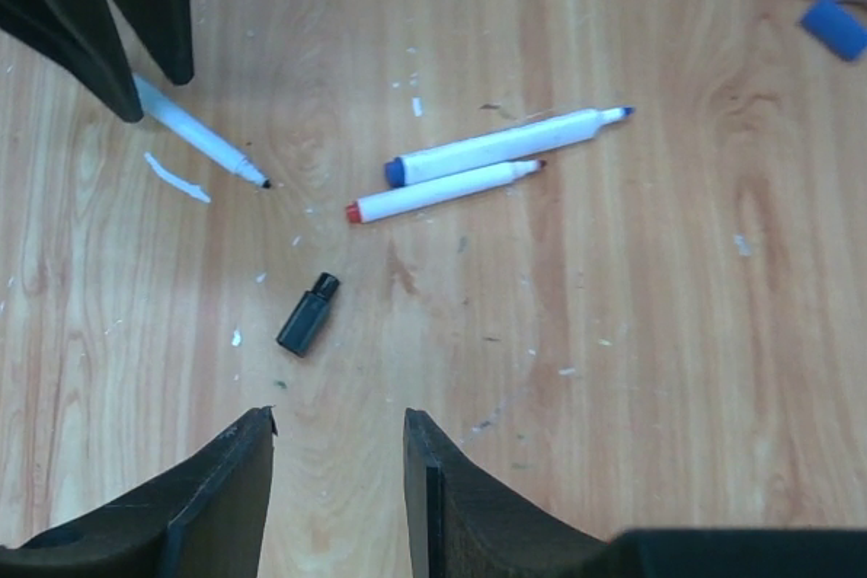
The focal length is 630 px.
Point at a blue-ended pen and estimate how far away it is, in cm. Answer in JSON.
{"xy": [506, 143], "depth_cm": 25.8}
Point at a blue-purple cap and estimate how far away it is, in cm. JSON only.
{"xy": [837, 28], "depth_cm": 27.8}
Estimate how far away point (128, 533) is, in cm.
7.6
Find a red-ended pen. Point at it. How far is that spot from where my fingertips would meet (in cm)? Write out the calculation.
Where the fingertips would meet: at (335, 428), depth ≈ 14.9 cm
Red-ended pen: at (445, 191), depth ≈ 25.6 cm
Ahead = object depth - fingertip depth = 25.6 - 14.9 = 10.7 cm
Right of the fingertips ≈ 4.1 cm
Down from the fingertips ≈ -8.3 cm
Distance = √(ahead² + right² + down²) = √(10.7² + 4.1² + (-8.3)²) = 14.1 cm
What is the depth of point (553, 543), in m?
0.072
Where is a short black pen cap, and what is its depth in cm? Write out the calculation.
Pixel: (307, 315)
Opposite edges: (287, 350), (333, 275)
Size in the image = √((333 - 287)² + (350 - 275)²) = 88 px
Actual size ≈ 3.4 cm
Depth = focal length × actual size / size in the image = 630 × 3.4 / 88 = 24.3 cm
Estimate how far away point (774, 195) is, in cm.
27.2
